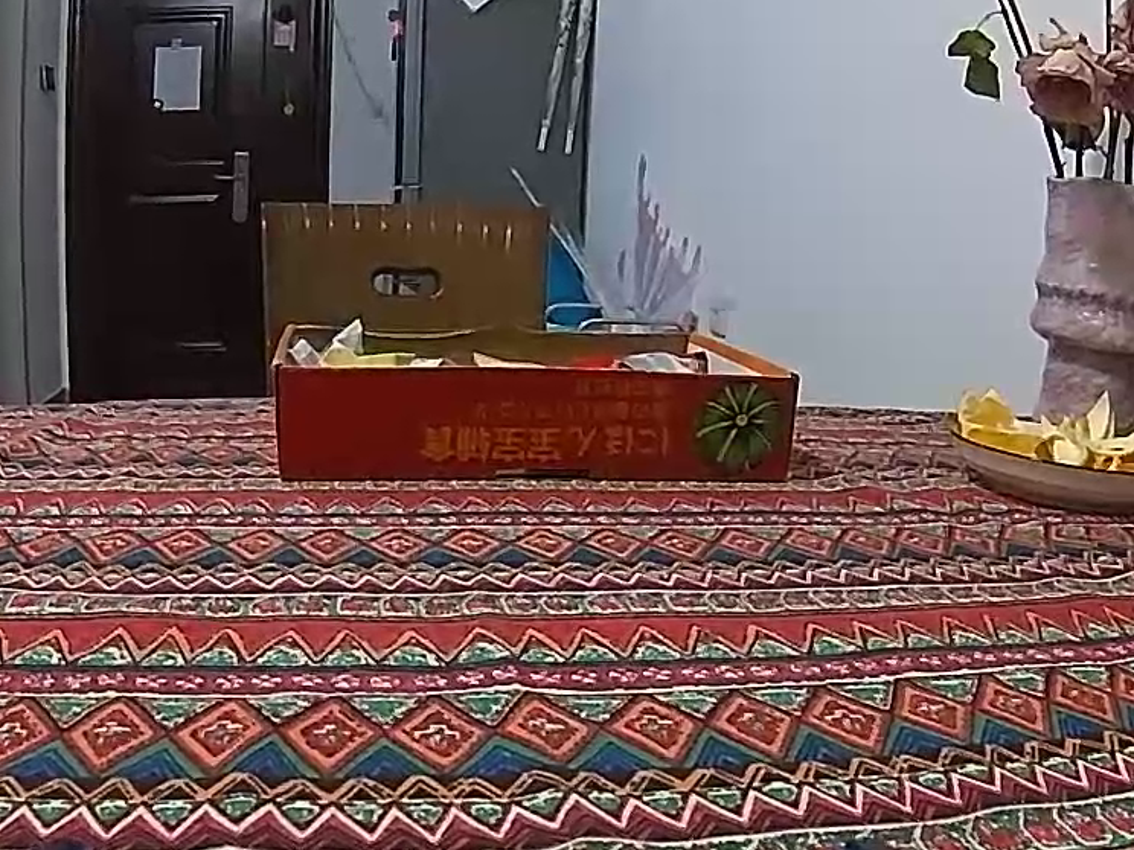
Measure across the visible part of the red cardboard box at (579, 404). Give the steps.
Actual size ≈ 31.7 cm
Edges: (276, 403), (794, 405)
Size in pixels = sqrt((794 - 276)^2 + (405 - 403)^2) = 518 px
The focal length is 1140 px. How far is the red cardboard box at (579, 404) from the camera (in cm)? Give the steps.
Distance = focal length * actual size / size in pixels = 1140 * 31.7 / 518 = 69.8 cm
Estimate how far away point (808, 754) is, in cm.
35.0
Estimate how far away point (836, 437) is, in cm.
85.8
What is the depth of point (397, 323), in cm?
147.7
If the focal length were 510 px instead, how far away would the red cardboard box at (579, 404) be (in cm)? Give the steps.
Distance = focal length * actual size / size in pixels = 510 * 31.7 / 518 = 31.2 cm
